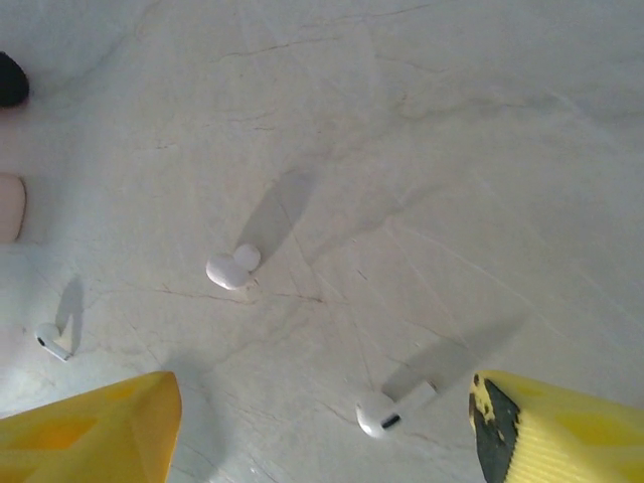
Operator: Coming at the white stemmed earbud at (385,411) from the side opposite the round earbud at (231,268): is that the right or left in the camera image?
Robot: Right
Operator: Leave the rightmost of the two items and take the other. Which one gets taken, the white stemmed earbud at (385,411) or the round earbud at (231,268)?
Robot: The round earbud
